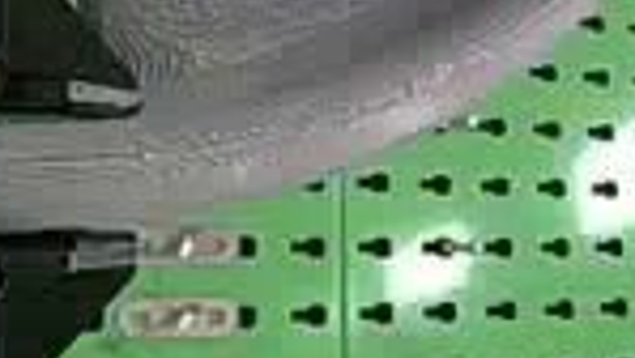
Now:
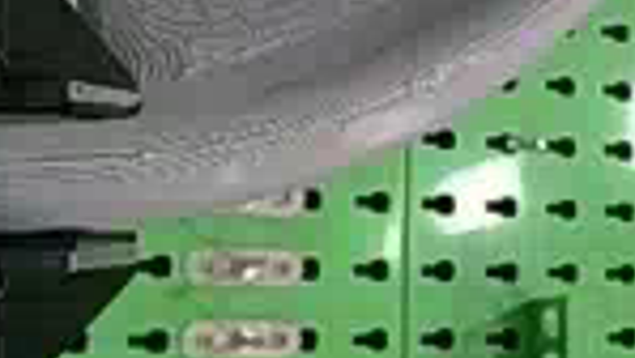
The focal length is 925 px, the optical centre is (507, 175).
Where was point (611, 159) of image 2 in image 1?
[549, 257]
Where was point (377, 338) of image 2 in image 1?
out of view
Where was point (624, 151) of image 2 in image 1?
[561, 248]
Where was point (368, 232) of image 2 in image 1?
[305, 347]
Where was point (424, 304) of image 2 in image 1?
out of view
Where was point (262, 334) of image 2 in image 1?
out of view
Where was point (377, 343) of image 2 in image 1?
out of view
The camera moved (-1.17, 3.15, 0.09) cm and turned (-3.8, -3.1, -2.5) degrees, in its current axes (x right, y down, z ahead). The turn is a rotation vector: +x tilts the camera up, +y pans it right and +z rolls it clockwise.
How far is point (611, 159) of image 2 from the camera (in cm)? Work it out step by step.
Same point in image 1: (549, 257)
Lens distortion: small
With the camera's turn undone = (549, 257) rotated by (3.8, 3.1, 2.5) degrees = (597, 198)
Disparity in y = 198 - 159 = 39 px
Pixels from centre = 198 - 175 = 23 px
Depth = (focal length × move down - pixels from centre × move ahead) / disparity = (925 × 3.15 - 23 × 0.09) / 39 = (2913.75 - 2.07) / 39 = 2911.68 / 39 = 74.7 cm
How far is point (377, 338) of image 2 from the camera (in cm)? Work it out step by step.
Same point in image 1: out of view, so can't triangulate
Estimated depth ≈ 67.5 cm
